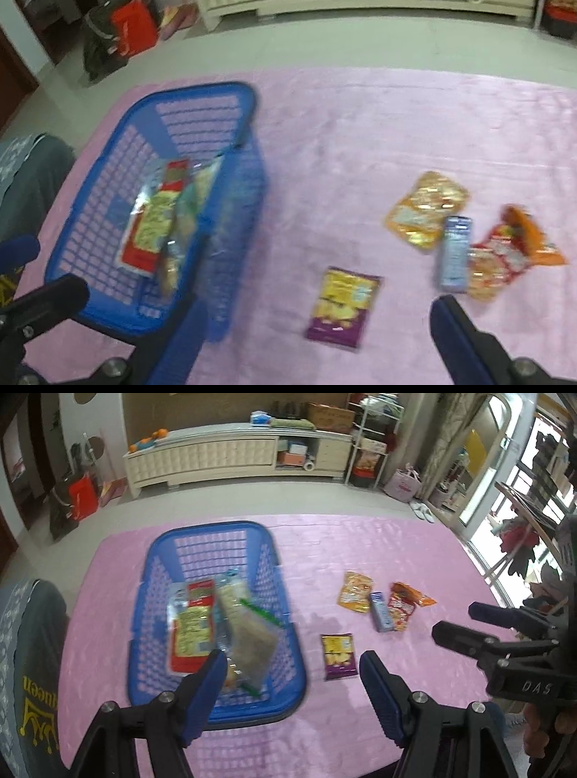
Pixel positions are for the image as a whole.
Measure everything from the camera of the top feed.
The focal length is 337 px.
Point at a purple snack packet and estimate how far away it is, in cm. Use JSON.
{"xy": [342, 308], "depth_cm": 29.6}
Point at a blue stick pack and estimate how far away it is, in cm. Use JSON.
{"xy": [453, 252], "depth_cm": 29.5}
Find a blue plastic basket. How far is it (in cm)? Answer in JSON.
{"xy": [240, 175], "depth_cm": 28.3}
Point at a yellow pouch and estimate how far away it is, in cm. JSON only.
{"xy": [427, 206], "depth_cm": 34.3}
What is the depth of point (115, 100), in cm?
140.0
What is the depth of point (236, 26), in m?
1.527
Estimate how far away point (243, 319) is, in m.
0.311
